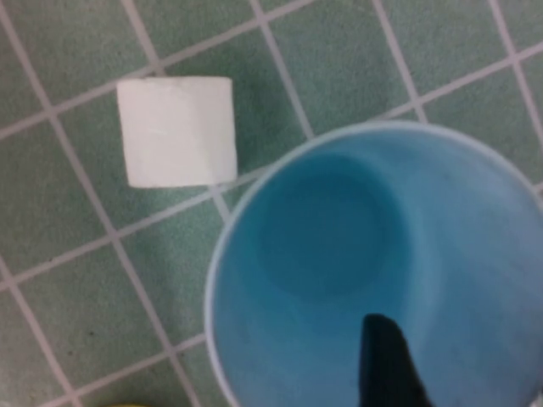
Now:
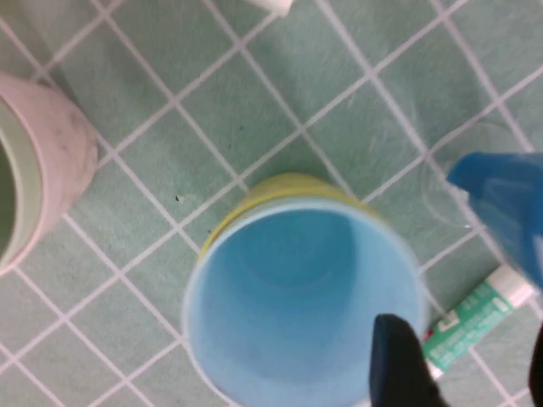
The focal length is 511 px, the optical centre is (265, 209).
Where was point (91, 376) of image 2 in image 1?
out of view
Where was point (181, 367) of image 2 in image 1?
out of view
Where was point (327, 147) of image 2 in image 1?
[200, 374]
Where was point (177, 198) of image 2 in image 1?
out of view
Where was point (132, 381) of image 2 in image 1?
out of view
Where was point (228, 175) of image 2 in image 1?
[62, 384]
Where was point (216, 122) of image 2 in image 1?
[62, 317]
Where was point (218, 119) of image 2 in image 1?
[65, 315]
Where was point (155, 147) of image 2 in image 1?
out of view
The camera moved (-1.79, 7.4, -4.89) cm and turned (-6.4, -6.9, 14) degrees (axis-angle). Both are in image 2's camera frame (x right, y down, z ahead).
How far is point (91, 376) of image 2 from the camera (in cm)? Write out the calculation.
Same point in image 1: out of view, so can't triangulate
Depth: about 29.7 cm
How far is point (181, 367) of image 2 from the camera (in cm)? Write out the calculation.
Same point in image 1: out of view, so can't triangulate
Depth: about 29.5 cm
